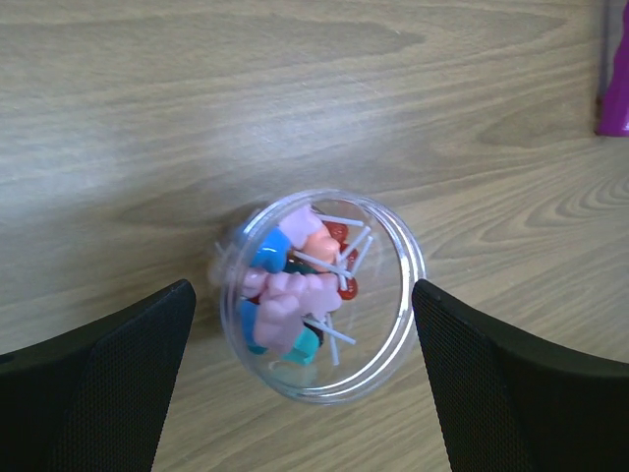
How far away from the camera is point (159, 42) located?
0.166 metres

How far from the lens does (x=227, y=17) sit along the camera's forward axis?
0.177 m

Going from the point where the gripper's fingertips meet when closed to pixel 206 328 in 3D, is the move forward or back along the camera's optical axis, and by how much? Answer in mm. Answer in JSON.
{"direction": "forward", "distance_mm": 38}

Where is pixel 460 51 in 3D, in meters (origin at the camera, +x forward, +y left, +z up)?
(0.238, -0.089, 0.118)

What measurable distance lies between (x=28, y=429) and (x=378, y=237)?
0.184 m

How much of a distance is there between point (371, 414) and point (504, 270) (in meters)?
0.138

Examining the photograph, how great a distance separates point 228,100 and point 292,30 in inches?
1.96

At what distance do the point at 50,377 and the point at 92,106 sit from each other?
0.414 feet

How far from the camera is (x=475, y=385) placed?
92 millimetres

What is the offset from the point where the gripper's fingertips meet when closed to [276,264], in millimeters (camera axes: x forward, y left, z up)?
(12, 11, 9)

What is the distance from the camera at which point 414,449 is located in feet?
0.832

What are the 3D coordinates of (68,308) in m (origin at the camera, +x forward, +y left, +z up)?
(0.161, 0.105, -0.029)

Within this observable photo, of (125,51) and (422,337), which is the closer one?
(422,337)

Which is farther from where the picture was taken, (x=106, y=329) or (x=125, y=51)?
(x=125, y=51)

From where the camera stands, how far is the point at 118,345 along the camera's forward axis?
9.4cm

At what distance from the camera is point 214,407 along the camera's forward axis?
0.192 meters

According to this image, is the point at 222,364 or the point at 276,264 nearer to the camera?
the point at 276,264

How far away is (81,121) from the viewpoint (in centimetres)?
15.6

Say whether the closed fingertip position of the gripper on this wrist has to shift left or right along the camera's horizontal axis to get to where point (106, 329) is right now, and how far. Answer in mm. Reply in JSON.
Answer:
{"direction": "left", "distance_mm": 46}

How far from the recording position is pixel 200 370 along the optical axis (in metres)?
0.188

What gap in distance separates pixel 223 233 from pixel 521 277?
221mm

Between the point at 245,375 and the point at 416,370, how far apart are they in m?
0.113

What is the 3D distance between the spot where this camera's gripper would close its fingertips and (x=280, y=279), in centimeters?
1.7

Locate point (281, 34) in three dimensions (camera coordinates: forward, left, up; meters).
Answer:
(0.189, 0.018, 0.101)

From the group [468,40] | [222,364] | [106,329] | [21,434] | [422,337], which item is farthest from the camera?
[468,40]

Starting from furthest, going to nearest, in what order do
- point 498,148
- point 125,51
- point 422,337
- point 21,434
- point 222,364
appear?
point 498,148 > point 222,364 > point 125,51 > point 422,337 > point 21,434

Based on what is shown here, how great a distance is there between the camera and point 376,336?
23.1 centimetres
